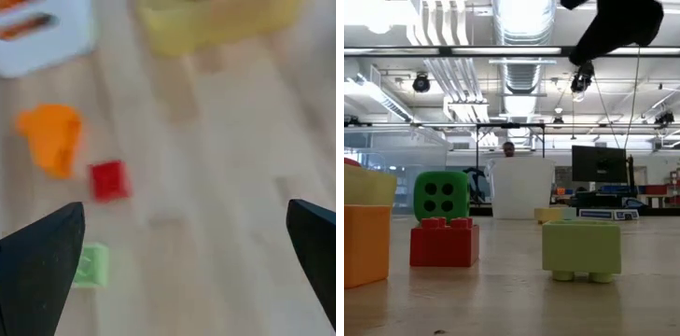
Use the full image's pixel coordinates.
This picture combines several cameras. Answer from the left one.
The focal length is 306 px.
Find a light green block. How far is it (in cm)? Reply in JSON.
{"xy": [90, 264], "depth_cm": 24.2}
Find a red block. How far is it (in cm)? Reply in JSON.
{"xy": [109, 180], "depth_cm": 26.9}
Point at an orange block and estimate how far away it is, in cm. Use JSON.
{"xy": [52, 138], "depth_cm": 27.3}
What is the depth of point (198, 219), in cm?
26.9
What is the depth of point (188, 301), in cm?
24.6
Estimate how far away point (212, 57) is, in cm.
33.2
